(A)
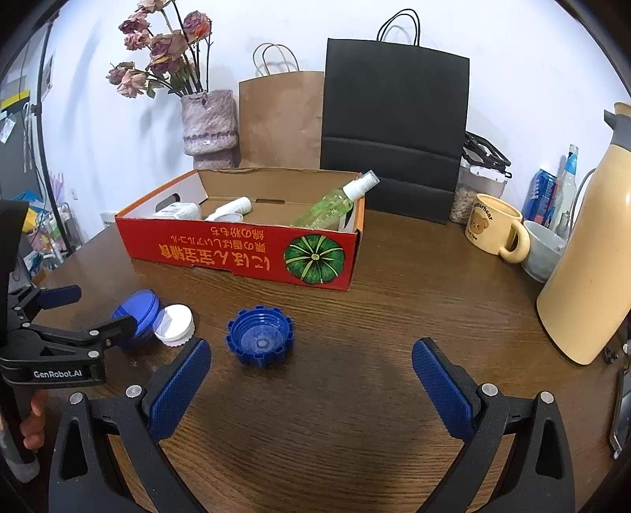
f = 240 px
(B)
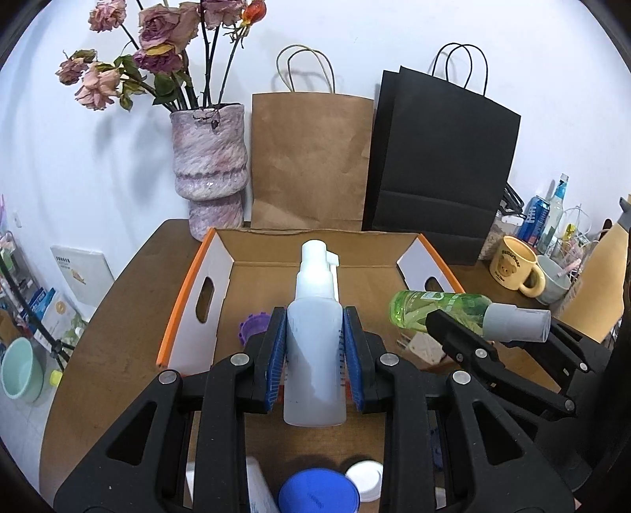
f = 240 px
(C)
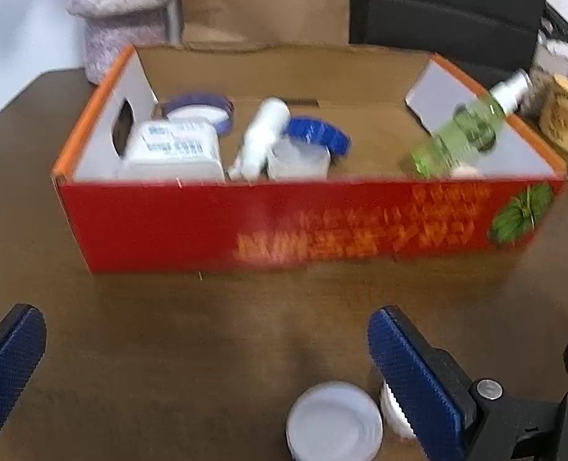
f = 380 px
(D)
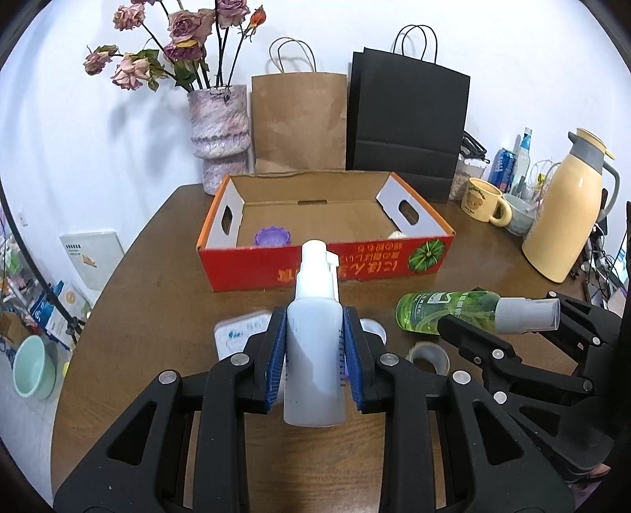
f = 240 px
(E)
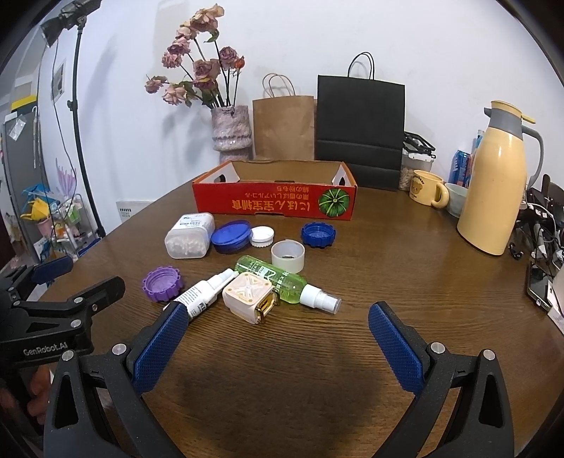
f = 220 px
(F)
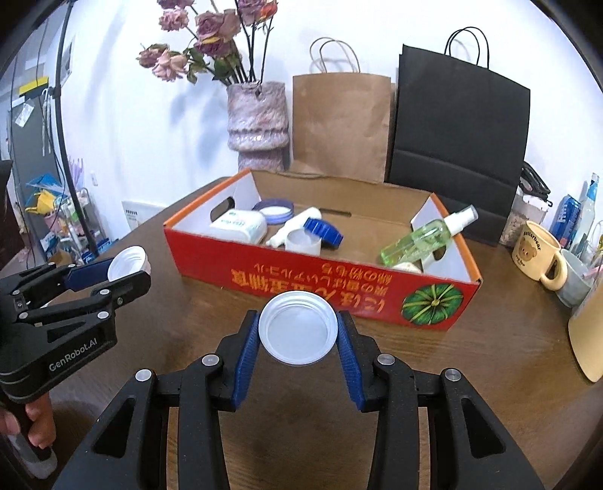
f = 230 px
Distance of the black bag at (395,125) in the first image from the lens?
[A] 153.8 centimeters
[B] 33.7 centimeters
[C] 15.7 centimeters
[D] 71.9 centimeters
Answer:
B
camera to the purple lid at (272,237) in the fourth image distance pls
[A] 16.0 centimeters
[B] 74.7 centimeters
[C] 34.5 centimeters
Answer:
C
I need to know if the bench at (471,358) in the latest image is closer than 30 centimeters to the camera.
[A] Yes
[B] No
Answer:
A
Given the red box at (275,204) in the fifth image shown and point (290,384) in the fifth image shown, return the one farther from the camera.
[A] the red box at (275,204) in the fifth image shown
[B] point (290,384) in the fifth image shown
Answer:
A
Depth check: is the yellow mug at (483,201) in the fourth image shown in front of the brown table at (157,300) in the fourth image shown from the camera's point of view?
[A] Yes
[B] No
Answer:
B
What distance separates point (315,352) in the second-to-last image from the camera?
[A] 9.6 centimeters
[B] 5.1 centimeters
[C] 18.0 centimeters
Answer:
C
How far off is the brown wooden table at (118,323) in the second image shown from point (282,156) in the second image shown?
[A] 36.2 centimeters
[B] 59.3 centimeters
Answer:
A
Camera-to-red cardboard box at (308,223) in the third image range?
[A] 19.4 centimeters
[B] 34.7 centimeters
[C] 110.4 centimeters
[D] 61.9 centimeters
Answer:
A
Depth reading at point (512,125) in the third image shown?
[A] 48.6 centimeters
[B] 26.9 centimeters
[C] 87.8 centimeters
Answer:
B
